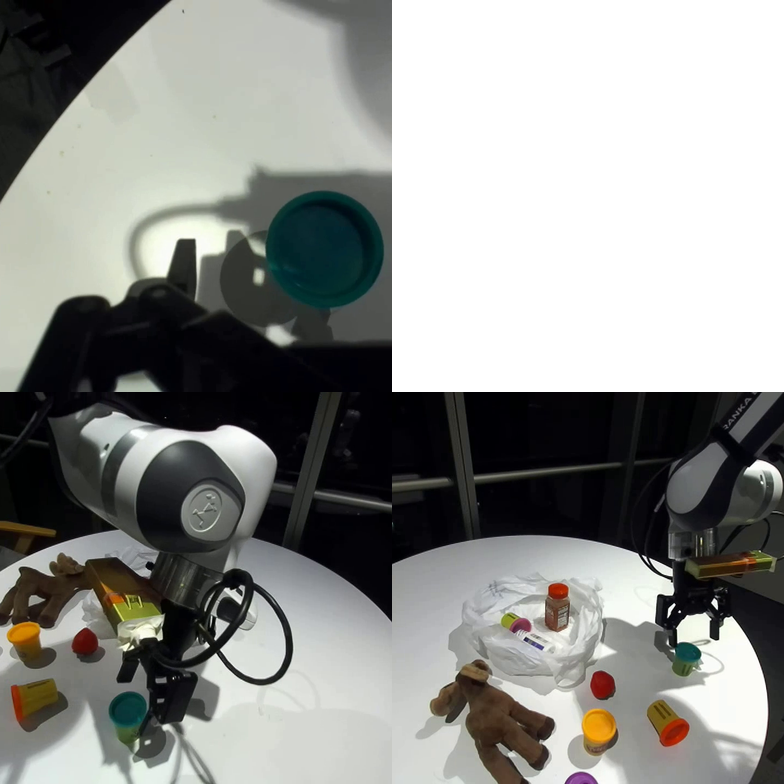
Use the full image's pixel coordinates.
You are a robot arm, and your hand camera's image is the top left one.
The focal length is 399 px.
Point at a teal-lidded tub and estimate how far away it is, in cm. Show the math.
Position in the image: (324, 249)
Edge pixels: (282, 206), (367, 291)
Apparent size = √((367 − 282)² + (291 − 206)²) = 120 px
Actual size ≈ 5.2 cm
Distance = focal length × actual size / apparent size = 399 × 5.2 / 120 = 17.3 cm
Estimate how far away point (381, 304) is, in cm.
22.5
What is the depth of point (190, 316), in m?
0.099
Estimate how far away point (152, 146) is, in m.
0.241
